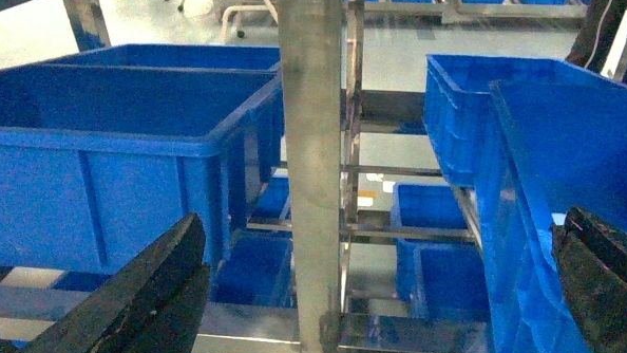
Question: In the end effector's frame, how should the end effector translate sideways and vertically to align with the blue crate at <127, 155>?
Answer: left 21.8 centimeters, down 15.8 centimeters

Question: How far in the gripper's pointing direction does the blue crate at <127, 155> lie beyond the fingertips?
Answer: 26.8 centimeters

